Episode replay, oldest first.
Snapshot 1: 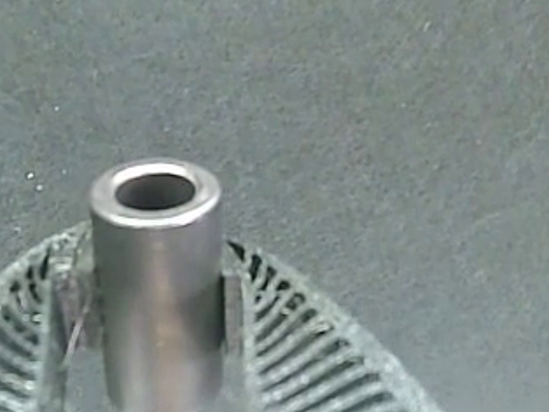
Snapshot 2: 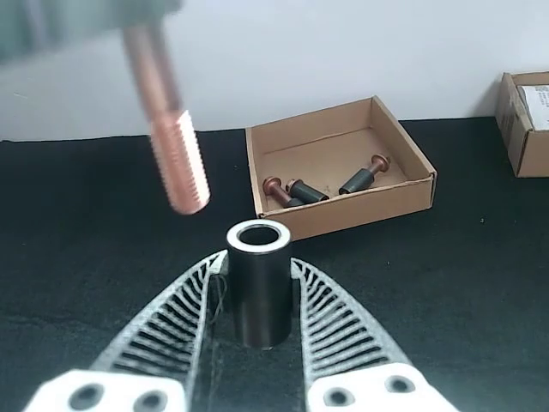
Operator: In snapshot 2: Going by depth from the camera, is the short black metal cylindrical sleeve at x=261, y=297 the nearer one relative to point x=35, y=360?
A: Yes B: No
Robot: A: Yes
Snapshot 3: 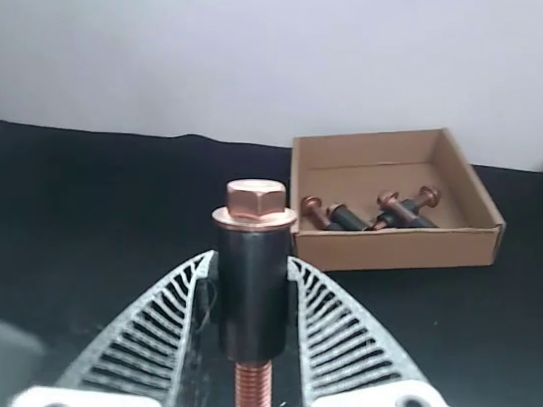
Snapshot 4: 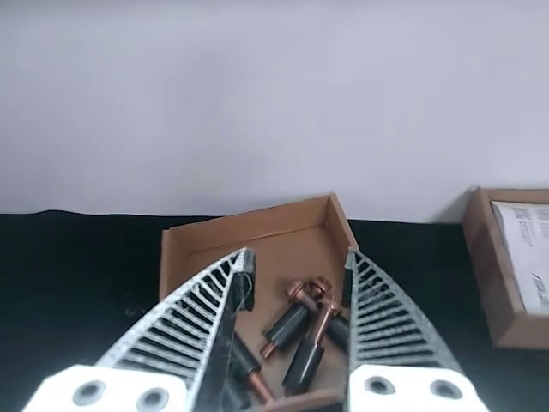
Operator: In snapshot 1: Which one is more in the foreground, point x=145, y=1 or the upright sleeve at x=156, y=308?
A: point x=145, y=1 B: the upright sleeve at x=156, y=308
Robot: B: the upright sleeve at x=156, y=308
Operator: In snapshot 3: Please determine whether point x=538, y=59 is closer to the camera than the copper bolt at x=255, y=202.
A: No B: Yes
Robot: A: No
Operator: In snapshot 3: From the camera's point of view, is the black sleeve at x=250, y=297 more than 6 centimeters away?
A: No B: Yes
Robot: B: Yes
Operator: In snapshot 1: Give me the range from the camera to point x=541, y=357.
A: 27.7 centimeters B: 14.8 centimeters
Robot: A: 27.7 centimeters
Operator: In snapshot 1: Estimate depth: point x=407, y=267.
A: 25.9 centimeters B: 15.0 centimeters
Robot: A: 25.9 centimeters
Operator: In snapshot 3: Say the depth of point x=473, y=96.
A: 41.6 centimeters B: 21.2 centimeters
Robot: A: 41.6 centimeters
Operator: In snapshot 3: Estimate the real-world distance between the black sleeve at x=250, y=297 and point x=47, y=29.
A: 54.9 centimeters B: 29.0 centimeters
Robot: A: 54.9 centimeters
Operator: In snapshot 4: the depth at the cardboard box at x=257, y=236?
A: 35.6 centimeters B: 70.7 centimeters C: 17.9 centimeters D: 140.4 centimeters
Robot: A: 35.6 centimeters
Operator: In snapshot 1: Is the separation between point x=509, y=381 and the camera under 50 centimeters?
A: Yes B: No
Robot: A: Yes
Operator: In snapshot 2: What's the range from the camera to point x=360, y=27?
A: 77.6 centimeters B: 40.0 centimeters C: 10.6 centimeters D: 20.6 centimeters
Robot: B: 40.0 centimeters
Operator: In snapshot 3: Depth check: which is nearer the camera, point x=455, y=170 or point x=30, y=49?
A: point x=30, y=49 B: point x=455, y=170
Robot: B: point x=455, y=170
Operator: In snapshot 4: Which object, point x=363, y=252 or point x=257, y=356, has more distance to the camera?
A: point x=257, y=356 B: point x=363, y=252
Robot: B: point x=363, y=252
